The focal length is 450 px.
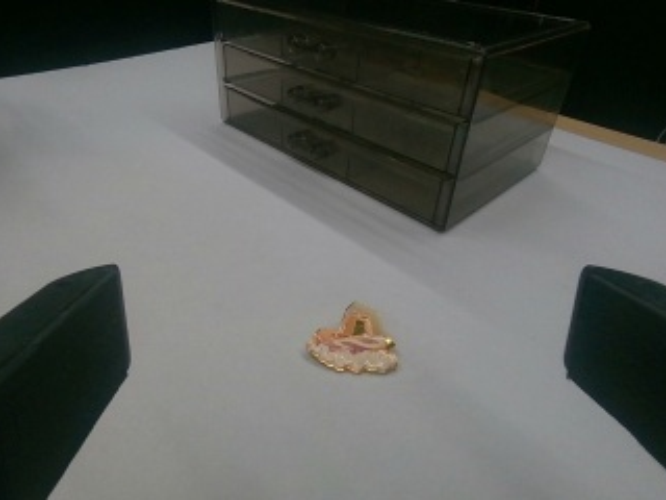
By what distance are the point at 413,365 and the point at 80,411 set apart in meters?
0.15

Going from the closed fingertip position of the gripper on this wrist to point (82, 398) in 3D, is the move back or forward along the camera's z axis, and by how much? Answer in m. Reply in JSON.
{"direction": "back", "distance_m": 0.044}

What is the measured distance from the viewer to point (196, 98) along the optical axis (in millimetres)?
450

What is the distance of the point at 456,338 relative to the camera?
8.32 inches

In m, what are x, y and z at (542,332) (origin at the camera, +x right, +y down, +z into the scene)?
(0.097, 0.038, 0.219)

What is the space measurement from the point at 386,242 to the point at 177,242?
4.76 inches

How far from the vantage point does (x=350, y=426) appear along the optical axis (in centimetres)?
17.1

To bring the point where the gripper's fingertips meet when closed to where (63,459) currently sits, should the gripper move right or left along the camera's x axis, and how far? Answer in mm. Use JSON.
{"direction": "left", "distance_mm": 40}

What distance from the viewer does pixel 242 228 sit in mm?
271

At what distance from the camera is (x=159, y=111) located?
41.7 cm

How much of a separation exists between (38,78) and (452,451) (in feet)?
1.81

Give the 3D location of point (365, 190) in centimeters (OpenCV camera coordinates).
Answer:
(2.1, -4.0, 30.9)

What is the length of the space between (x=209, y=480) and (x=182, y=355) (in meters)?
0.06

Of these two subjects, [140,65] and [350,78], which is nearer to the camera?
[350,78]

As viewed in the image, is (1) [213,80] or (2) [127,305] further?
(1) [213,80]

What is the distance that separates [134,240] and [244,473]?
0.16 metres

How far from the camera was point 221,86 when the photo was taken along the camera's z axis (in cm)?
38.0

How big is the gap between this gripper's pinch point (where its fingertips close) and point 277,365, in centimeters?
9.2

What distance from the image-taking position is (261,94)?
1.141 feet

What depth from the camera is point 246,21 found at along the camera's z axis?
0.33m

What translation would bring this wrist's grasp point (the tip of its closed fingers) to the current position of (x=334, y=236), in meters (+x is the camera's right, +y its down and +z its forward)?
(0.000, -0.015, 0.158)

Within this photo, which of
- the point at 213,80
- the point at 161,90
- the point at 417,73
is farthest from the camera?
the point at 213,80

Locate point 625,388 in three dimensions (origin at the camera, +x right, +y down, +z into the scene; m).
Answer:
(0.050, 0.024, 0.081)

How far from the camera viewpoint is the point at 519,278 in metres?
0.25

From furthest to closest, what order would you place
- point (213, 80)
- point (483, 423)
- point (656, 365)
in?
point (213, 80), point (483, 423), point (656, 365)

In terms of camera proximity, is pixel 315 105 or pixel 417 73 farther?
pixel 315 105

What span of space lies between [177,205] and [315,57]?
0.432 feet
